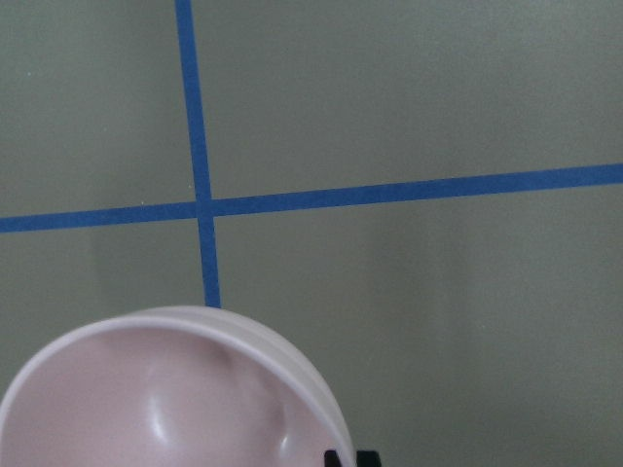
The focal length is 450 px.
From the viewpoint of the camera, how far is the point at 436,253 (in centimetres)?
24.4

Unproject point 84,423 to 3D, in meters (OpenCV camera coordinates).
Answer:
(-0.093, 0.078, 0.183)

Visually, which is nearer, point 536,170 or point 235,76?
point 536,170

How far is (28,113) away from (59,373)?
18.9cm

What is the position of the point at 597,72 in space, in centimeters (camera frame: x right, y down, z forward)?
(14.3, -8.0, 22.4)

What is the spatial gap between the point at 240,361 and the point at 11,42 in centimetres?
25.6

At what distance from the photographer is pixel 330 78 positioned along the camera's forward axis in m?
0.249

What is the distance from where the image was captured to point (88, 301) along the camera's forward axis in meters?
0.285

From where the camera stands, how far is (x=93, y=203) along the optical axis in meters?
0.281

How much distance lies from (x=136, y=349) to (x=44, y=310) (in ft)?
0.470

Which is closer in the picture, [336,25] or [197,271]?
[336,25]

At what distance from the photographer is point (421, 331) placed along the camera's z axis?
0.248 meters

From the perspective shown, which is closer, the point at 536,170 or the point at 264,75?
the point at 536,170

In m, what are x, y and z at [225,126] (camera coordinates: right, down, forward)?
(-0.050, -0.061, 0.262)

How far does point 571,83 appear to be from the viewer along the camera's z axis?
0.226m

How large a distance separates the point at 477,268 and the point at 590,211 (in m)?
0.062

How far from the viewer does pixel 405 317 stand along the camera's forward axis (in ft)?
0.818

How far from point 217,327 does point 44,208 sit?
18.0cm

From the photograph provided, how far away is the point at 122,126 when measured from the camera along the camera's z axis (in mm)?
274

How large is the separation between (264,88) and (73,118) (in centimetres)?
12.5

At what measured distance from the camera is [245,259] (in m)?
0.265
